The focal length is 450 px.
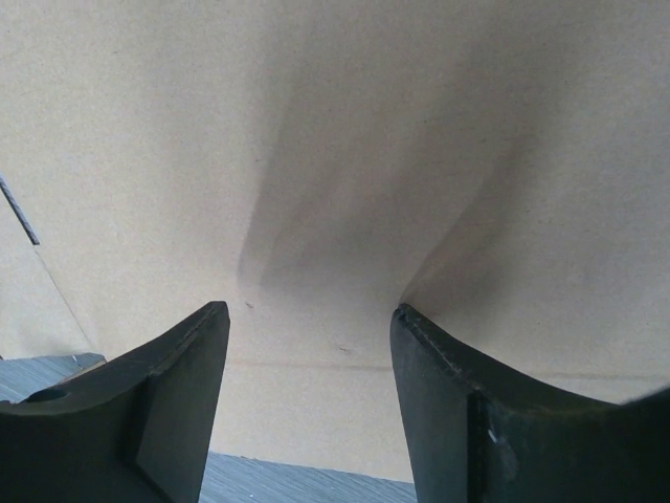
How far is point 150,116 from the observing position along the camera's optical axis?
0.138 meters

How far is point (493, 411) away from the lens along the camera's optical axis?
6.5 cm

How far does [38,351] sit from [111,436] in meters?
0.206

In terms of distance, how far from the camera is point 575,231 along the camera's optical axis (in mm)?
121

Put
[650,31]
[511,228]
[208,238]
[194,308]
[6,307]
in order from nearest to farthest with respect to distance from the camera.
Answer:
1. [650,31]
2. [511,228]
3. [208,238]
4. [194,308]
5. [6,307]

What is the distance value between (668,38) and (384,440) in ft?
0.519

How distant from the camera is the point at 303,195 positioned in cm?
13.7

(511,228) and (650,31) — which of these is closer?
(650,31)

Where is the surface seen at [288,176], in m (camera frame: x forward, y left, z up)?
(0.135, 0.014, 0.022)

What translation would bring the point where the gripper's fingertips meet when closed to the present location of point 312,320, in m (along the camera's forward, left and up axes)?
(0.013, -0.001, -0.005)

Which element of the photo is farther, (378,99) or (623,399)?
(623,399)

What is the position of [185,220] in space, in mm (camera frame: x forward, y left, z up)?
(155, 52, 11)

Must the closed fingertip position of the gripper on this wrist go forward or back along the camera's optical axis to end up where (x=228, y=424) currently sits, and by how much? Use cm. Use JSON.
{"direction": "forward", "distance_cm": 6.2}

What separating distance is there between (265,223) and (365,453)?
11.2cm

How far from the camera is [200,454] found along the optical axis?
0.369 feet

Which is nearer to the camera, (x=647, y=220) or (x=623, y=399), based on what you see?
(x=647, y=220)

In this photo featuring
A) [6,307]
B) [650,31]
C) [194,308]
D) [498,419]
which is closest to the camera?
[498,419]

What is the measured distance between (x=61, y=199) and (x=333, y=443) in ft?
0.489

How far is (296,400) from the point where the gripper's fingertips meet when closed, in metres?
0.058

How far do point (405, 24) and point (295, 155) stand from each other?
0.148ft

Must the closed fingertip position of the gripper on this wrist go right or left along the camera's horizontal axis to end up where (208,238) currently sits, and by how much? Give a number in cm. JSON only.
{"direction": "left", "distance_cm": 3.5}

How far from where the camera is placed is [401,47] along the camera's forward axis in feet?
0.360

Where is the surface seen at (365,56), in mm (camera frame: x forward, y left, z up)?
(113, -8, 48)

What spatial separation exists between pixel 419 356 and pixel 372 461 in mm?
107

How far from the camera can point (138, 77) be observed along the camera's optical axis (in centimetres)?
13.2

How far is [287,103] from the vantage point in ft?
0.407

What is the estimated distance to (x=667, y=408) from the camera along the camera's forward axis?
3.9cm
